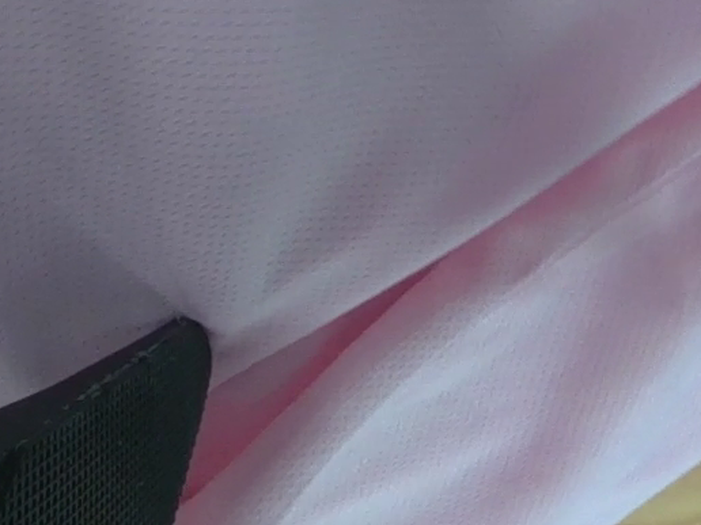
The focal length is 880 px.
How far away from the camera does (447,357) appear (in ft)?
0.586

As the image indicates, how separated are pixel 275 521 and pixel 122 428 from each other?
0.300 ft

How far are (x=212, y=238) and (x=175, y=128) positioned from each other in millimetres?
21

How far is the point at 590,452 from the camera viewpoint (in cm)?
21.9

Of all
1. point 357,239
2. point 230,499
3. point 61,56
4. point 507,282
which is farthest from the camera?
point 230,499

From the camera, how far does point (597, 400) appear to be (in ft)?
0.673

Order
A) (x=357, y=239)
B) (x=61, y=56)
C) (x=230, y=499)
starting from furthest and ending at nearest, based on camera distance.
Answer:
1. (x=230, y=499)
2. (x=357, y=239)
3. (x=61, y=56)

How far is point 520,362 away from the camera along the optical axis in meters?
0.189

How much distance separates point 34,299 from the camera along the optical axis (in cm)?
14.4

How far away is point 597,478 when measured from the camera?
23.1cm

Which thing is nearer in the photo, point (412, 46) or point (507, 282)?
point (412, 46)

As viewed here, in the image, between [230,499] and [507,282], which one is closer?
[507,282]

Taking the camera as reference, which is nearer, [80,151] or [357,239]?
[80,151]

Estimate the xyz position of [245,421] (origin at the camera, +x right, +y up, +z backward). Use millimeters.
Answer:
(-20, -31, -178)

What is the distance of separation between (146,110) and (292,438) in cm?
8.2

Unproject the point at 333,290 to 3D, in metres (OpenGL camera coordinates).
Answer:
(-0.002, -0.005, -0.158)

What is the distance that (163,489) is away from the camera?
0.439 feet

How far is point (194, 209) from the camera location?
0.456 ft

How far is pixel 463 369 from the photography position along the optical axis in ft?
0.604

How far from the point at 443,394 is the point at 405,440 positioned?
0.015m

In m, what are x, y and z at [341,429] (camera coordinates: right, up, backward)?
(-0.001, -0.034, -0.185)

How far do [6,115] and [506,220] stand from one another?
0.085 metres

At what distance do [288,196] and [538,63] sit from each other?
45 millimetres
